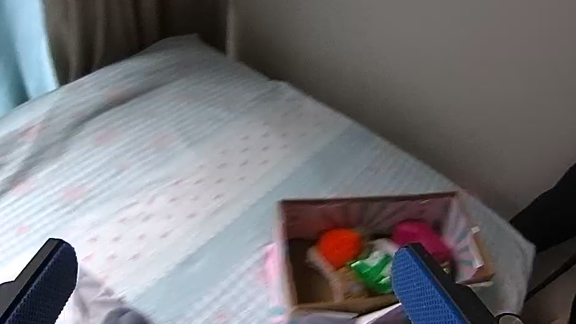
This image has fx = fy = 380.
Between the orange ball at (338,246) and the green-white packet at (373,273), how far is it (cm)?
7.3

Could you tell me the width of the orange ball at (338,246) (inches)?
2.9

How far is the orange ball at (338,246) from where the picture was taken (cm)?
56.2

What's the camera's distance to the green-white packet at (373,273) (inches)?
20.5

